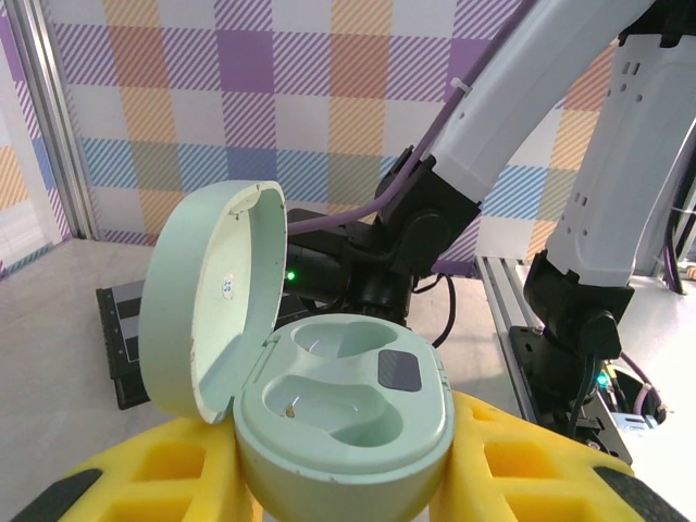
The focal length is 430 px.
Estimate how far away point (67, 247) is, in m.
0.72
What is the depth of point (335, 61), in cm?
64.1
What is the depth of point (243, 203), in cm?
8.1
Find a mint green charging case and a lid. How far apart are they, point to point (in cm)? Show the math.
Mint green charging case: pixel (339, 397), depth ≈ 7.7 cm
Lid: pixel (215, 272), depth ≈ 8.5 cm
Difference in the image plane ≈ 3.3 cm
Depth difference = 8.5 - 7.7 = 0.8 cm
Total distance = √(difference in the image plane² + depth difference²) = √(3.3² + 0.8²) = 3.4 cm
